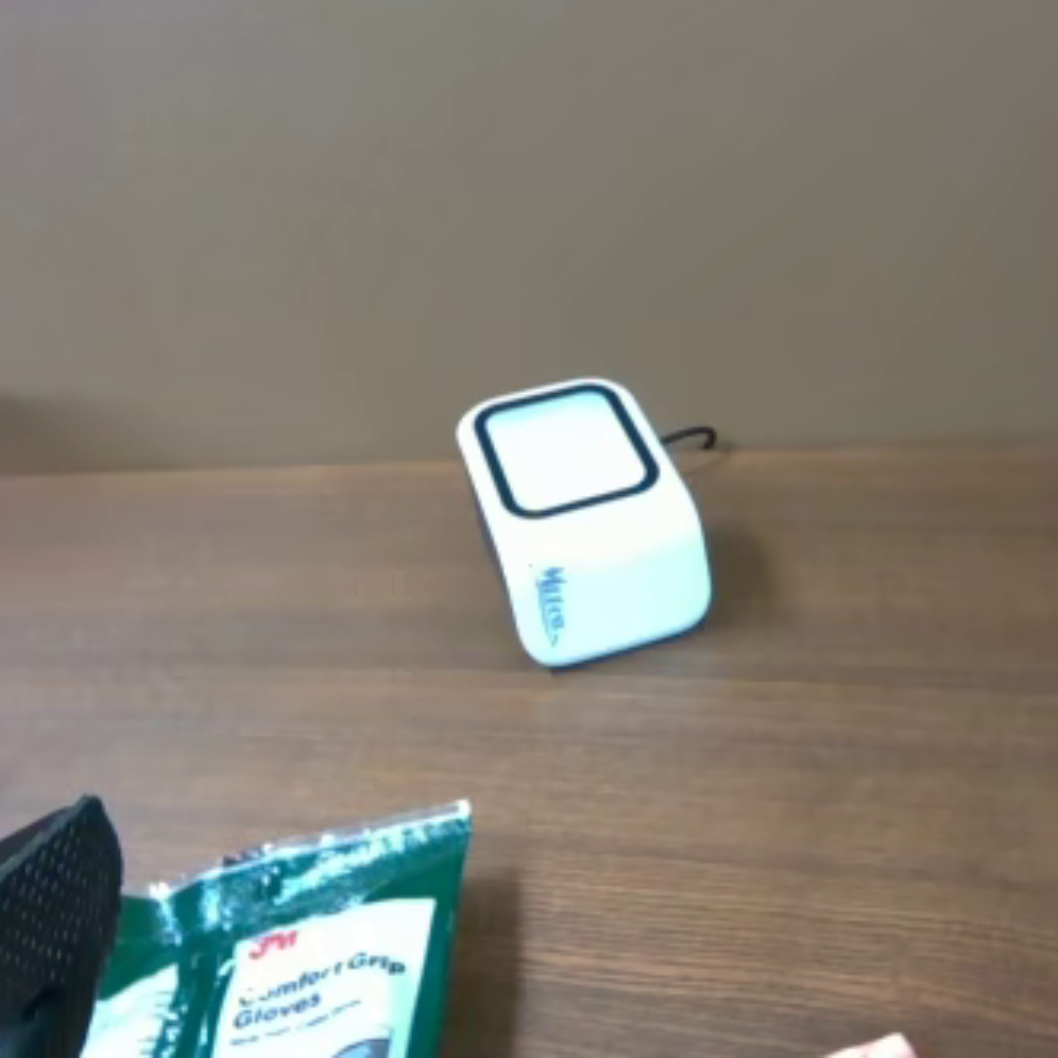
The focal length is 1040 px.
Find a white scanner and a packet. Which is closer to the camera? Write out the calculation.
White scanner: pixel (597, 536), depth: about 44.1 cm
Packet: pixel (278, 951), depth: about 29.8 cm
Compare the depths: 29.8 < 44.1
Closer: packet
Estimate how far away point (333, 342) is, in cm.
67.2
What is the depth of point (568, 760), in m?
0.40
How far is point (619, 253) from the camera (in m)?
0.60
